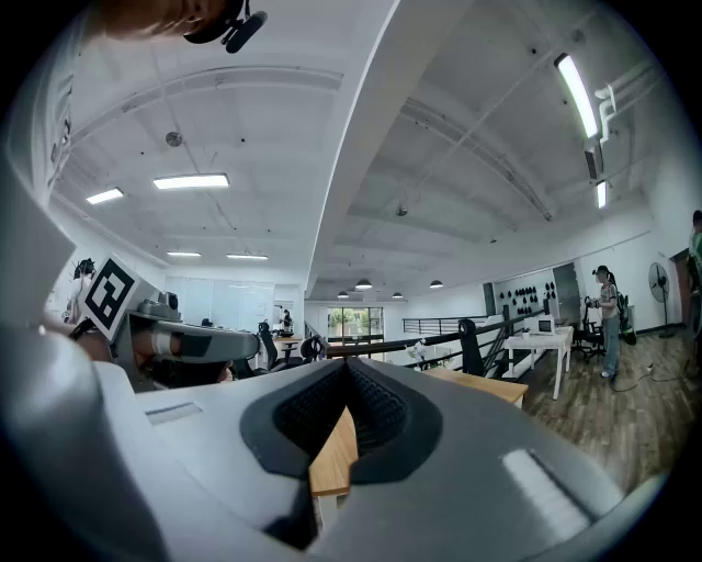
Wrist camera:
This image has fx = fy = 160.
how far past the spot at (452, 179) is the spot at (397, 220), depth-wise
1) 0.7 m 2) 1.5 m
2)
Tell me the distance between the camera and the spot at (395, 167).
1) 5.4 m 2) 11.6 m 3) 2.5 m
3)
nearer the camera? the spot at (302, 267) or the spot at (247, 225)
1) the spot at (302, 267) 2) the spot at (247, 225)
2)
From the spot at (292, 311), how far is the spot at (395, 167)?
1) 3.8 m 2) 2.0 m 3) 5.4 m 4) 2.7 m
3)
